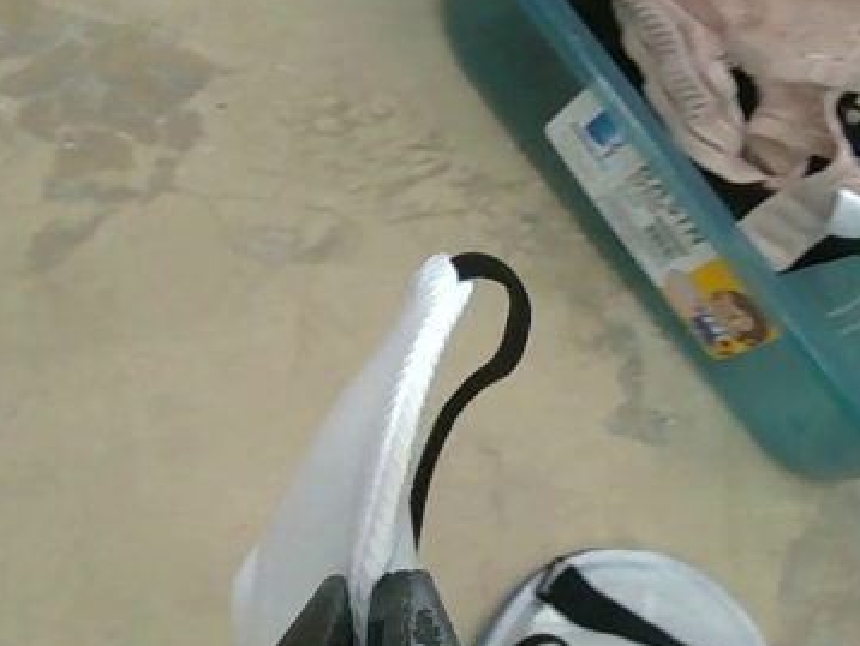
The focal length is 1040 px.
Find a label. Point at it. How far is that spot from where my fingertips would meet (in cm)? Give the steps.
Where the fingertips would meet: at (381, 593), depth ~ 14.8 cm
Label: at (642, 214), depth ~ 42.0 cm
Forward = object depth - fingertip depth = 42.0 - 14.8 = 27.2 cm
Right of the fingertips ~ 9.2 cm
Down from the fingertips ~ -10.8 cm
Straight-line distance = sqrt(forward**2 + right**2 + down**2) = sqrt(27.2**2 + 9.2**2 + (-10.8)**2) = 30.7 cm
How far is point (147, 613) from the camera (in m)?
0.334
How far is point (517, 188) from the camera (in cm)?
45.6
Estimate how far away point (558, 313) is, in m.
0.445
